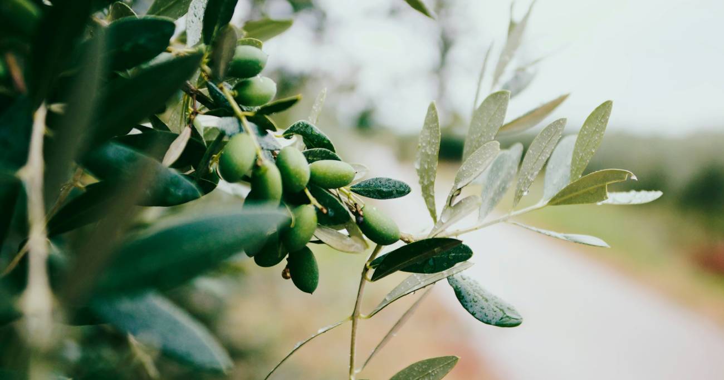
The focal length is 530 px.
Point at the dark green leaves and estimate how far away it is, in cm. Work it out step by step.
Pixel: (187, 248)
Edge pixels: (97, 284), (284, 212)
Apparent size = sqrt((284 - 97)^2 + (284 - 212)^2) = 200 px
Actual size: about 5.5 cm
Depth = focal length * actual size / apparent size = 530 * 5.5 / 200 = 14.6 cm
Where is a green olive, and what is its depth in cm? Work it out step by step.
Pixel: (299, 228)
Edge pixels: (289, 251), (311, 205)
Apparent size = sqrt((311 - 289)^2 + (251 - 205)^2) = 51 px
Actual size: about 2.4 cm
Depth = focal length * actual size / apparent size = 530 * 2.4 / 51 = 24.9 cm
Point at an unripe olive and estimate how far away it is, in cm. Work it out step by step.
Pixel: (236, 158)
Edge pixels: (226, 181), (248, 134)
Apparent size = sqrt((248 - 226)^2 + (181 - 134)^2) = 52 px
Actual size: about 2.2 cm
Depth = focal length * actual size / apparent size = 530 * 2.2 / 52 = 22.4 cm
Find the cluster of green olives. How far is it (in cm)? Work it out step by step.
Pixel: (298, 203)
Edge pixels: (227, 144), (388, 244)
Apparent size = sqrt((388 - 227)^2 + (244 - 144)^2) = 190 px
Actual size: about 9.0 cm
Depth = focal length * actual size / apparent size = 530 * 9.0 / 190 = 25.1 cm
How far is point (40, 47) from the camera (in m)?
0.169
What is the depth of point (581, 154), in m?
0.311
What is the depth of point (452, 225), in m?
0.292
